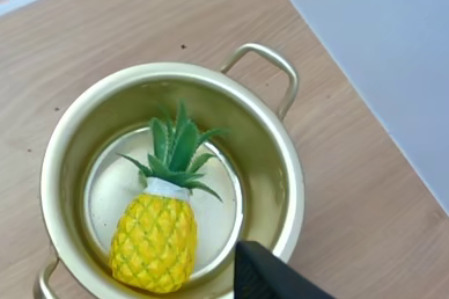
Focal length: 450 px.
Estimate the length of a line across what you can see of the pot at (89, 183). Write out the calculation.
Real size ≈ 16.3 cm
Edges: (43, 216), (301, 169)
Apparent size = √((301 − 43)² + (216 − 169)²) = 262 px
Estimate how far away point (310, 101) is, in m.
0.386
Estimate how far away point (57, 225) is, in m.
0.259
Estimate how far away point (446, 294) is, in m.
0.346
